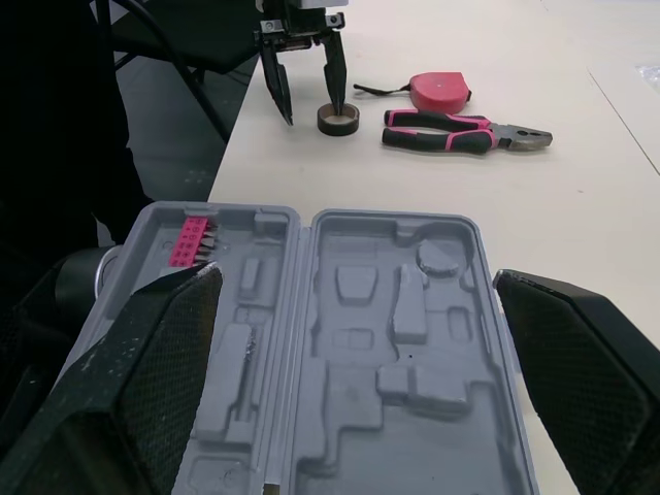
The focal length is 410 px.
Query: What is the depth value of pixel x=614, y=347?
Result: 6.2cm
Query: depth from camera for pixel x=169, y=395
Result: 6.7cm
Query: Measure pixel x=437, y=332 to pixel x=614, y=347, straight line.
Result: 18.4cm
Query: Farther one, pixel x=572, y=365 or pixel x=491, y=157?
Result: Pixel x=491, y=157
